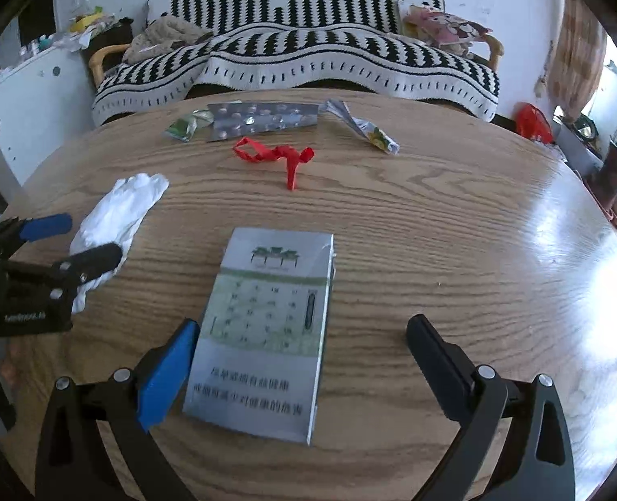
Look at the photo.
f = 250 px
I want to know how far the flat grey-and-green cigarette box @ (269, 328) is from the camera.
Approximately 10.0 cm.

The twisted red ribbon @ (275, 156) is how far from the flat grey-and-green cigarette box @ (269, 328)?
Approximately 14.0 cm.

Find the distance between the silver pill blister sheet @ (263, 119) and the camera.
Approximately 21.5 cm.

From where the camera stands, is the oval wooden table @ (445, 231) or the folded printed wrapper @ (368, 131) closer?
The oval wooden table.

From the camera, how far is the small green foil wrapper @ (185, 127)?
Approximately 21.4 cm.

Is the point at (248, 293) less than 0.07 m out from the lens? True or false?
False.

